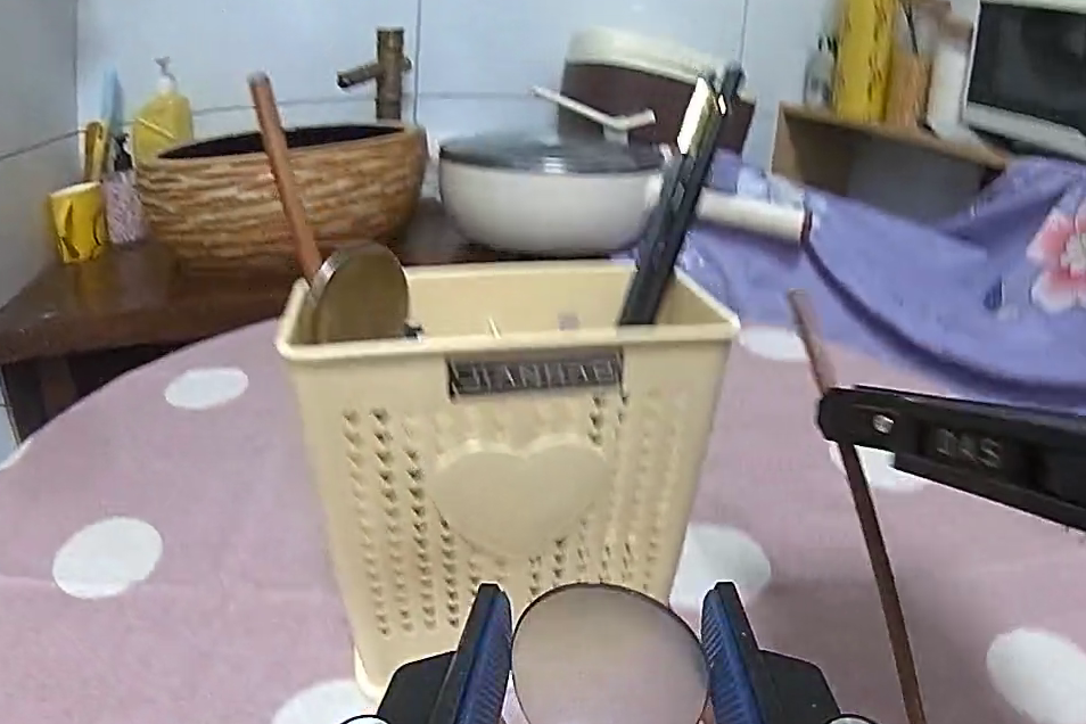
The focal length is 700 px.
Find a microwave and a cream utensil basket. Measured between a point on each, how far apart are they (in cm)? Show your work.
Microwave: at (1044, 49), depth ≈ 76.8 cm
Cream utensil basket: at (525, 444), depth ≈ 21.8 cm
Offset in the image plane ≈ 86.6 cm
Depth offset = 76.8 − 21.8 = 55.0 cm
Straight-line distance = √(offset in the image plane² + depth offset²) = √(86.6² + 55.0²) = 102.6 cm
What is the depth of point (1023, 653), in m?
0.295
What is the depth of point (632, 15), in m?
1.084
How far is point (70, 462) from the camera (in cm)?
37.3
